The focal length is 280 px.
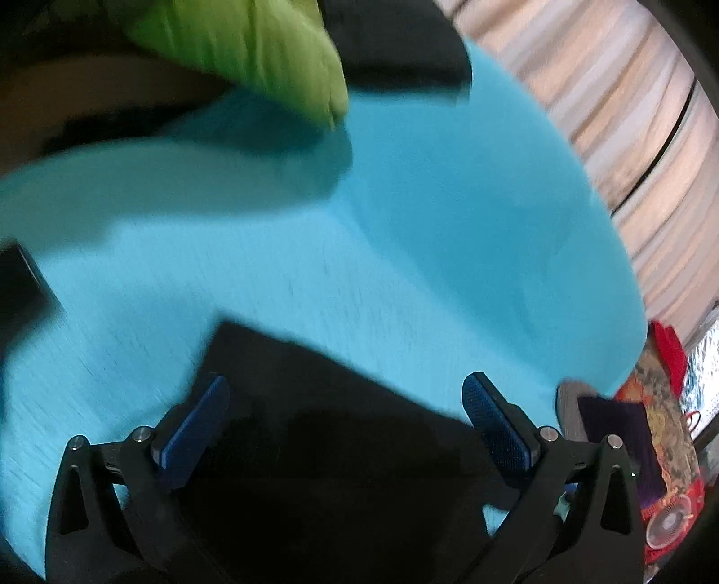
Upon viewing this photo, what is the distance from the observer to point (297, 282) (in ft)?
0.89

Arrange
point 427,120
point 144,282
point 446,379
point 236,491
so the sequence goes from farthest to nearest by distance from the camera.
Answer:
1. point 427,120
2. point 446,379
3. point 144,282
4. point 236,491

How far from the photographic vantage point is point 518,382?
20.94 inches

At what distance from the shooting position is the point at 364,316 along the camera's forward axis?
0.31 metres

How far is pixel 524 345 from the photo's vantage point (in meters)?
0.57

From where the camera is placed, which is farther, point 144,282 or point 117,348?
point 144,282

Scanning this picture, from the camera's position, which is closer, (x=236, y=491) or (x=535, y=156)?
(x=236, y=491)

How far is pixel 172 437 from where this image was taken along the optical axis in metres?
0.06

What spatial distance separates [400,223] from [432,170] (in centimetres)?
11.4

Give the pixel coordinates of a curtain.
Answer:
(629, 135)

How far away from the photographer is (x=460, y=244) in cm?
48.5

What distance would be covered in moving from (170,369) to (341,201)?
0.40 meters

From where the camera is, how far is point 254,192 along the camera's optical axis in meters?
0.34

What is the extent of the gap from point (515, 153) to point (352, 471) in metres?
0.56

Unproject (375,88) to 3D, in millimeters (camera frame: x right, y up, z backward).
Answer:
(49, 347, -375)

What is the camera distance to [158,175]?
0.774 ft

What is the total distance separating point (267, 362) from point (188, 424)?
4.51 inches

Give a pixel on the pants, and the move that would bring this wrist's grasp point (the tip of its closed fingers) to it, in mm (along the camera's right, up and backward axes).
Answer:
(333, 440), offset (-8, -63, -36)

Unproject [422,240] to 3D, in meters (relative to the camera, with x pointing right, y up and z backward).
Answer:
(0.137, 0.097, -0.484)
